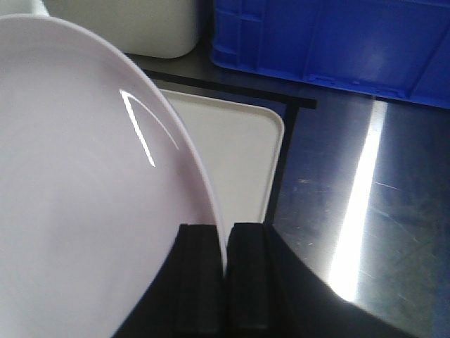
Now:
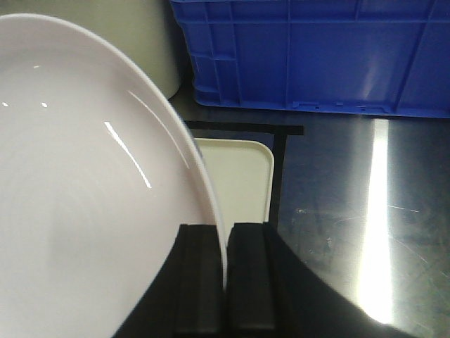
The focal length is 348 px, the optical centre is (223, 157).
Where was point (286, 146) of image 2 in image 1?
[297, 117]
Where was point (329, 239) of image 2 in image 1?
[328, 211]
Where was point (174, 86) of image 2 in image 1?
[191, 42]
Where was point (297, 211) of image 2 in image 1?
[300, 181]
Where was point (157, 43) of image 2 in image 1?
out of view
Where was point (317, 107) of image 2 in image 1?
[332, 83]
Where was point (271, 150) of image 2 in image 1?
[282, 119]
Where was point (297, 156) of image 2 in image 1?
[307, 129]
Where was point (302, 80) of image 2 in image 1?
[323, 53]
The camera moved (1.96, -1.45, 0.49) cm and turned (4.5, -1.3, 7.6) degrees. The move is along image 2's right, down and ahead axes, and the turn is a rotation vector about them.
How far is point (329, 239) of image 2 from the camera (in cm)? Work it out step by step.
In image 1: (328, 211)
Lens distortion: small
With the camera's turn undone = (328, 211) rotated by (-4.5, 1.3, -7.6) degrees = (346, 225)
Parallax in x = 346 - 329 = 17 px
Pixels from centre = 346 - 223 = 123 px
Depth = (focal length * move right - pixels from centre * move ahead) / parallax = (348 * 1.96 - 123 * 0.49) / 17 = (682.08 - 60.27) / 17 = 621.81 / 17 = 36.6 cm
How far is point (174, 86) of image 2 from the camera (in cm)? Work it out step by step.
In image 1: (191, 42)
Lens distortion: small
With the camera's turn undone = (191, 42) rotated by (-4.5, 1.3, -7.6) degrees = (187, 76)
Parallax in x = 187 - 174 = 13 px
Pixels from centre = 187 - 223 = -36 px
Depth = (focal length * move right - pixels from centre * move ahead) / parallax = (348 * 1.96 - (-36) * 0.49) / 13 = (682.08 - (-17.64)) / 13 = 699.72 / 13 = 53.8 cm
